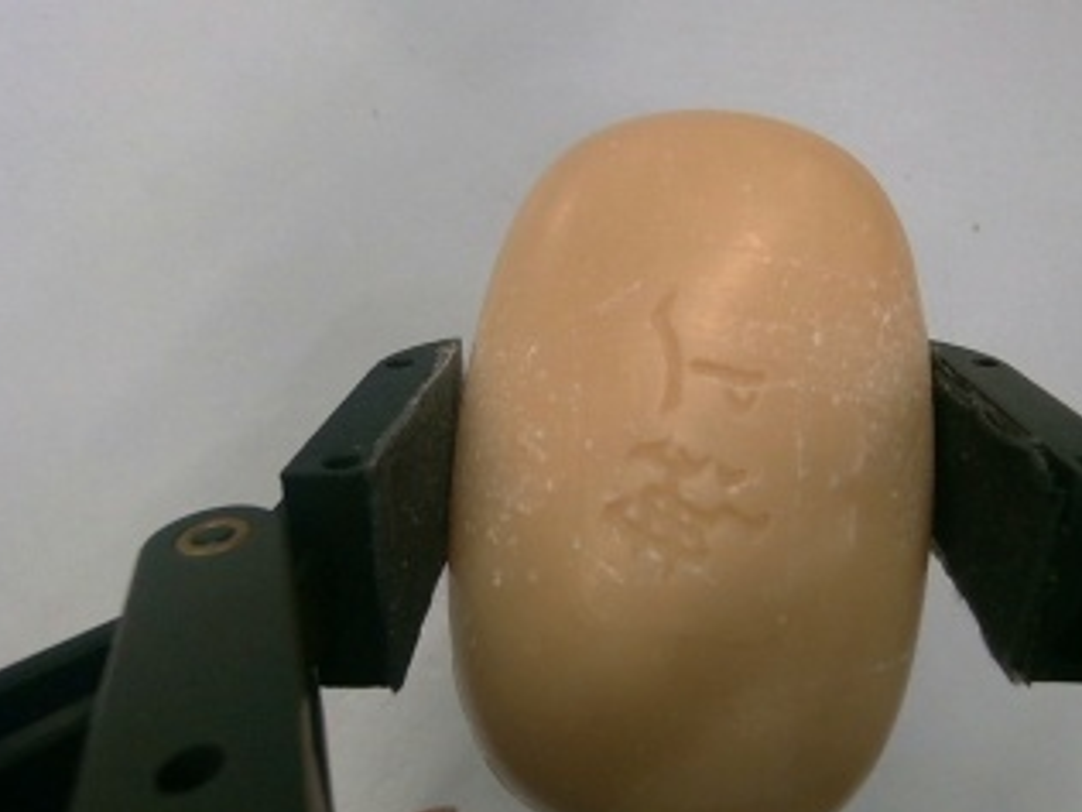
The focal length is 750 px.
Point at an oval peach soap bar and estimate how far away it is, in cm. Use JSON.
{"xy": [693, 453], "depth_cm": 7.3}
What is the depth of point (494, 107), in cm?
17.9
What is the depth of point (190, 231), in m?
0.172
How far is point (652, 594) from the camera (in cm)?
7.3
